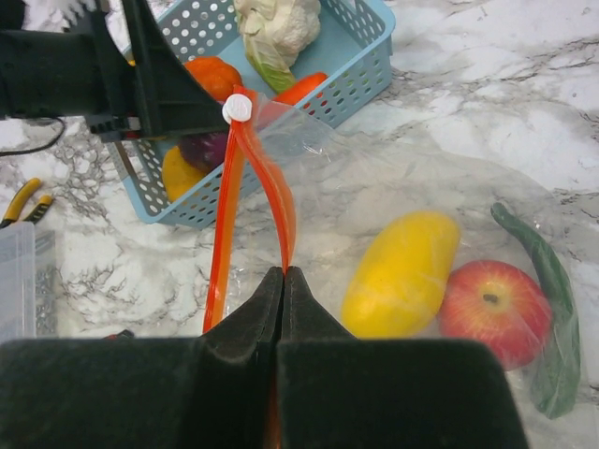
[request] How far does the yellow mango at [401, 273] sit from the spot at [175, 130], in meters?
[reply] 0.197 m
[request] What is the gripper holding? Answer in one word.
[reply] Bag
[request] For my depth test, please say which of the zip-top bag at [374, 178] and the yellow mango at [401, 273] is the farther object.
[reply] the zip-top bag
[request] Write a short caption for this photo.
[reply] Robot grippers handle a clear bag of produce on a marble-patterned surface beside a blue basket.
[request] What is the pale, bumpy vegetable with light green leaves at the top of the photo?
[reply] A cauliflower
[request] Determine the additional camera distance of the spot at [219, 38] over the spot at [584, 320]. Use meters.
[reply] 0.165 m
